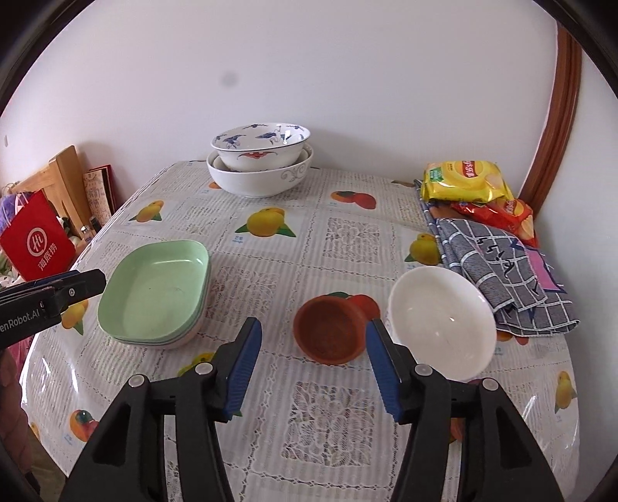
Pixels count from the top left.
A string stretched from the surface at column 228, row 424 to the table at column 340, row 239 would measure 27.4 cm.
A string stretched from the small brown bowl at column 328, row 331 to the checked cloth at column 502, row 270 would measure 28.2 cm.
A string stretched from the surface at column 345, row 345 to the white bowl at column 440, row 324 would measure 12.4 cm.
